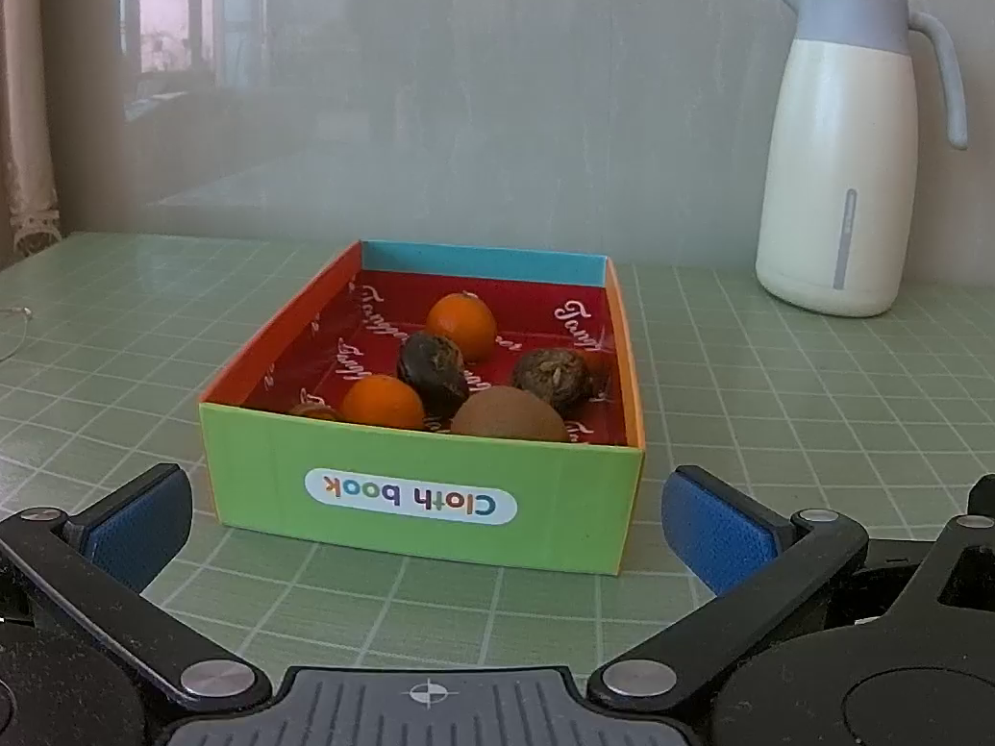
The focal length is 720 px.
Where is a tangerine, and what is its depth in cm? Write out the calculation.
Pixel: (475, 316)
Opposite edges: (436, 302), (494, 345)
Size in pixels = √((494 − 436)² + (345 − 302)²) = 72 px
Actual size ≈ 4.2 cm
Depth = focal length × actual size / size in pixels = 720 × 4.2 / 72 = 42.0 cm
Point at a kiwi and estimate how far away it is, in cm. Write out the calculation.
Pixel: (507, 412)
Opposite edges: (460, 408), (561, 417)
Size in pixels = √((561 − 460)² + (417 − 408)²) = 101 px
Actual size ≈ 4.2 cm
Depth = focal length × actual size / size in pixels = 720 × 4.2 / 101 = 29.9 cm
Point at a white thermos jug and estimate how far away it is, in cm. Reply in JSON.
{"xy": [838, 200], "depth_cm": 47.4}
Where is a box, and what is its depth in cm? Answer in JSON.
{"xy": [432, 495], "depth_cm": 25.1}
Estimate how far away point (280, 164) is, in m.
0.700
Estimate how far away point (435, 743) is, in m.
0.052
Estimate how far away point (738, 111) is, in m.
0.590
